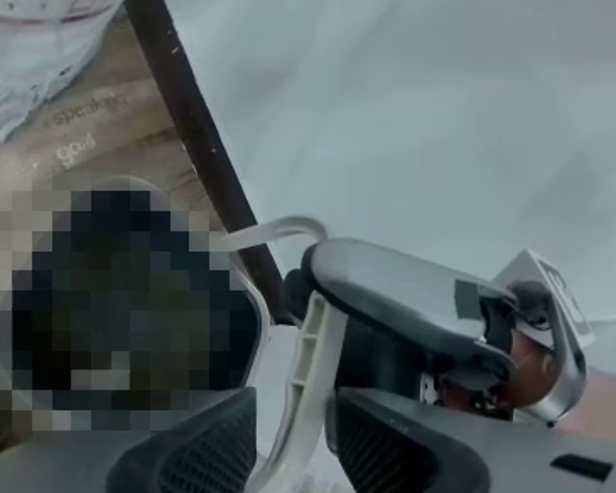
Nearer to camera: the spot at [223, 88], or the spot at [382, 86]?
The spot at [382, 86].

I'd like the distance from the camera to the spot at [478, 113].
~11.0 inches.

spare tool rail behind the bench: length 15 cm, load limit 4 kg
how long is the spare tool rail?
The spare tool rail is 15 cm long.

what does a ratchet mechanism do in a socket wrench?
drives one way, slips the other

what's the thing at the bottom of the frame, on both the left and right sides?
dark textured gripper jaws

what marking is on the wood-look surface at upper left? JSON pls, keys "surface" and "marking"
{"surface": "brown wood-look", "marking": "printed words, including 'speaking'"}

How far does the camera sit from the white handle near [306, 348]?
~3.8 inches.

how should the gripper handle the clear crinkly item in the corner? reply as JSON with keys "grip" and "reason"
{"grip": "light and slow", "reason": "it looks thin and could crush or tear"}

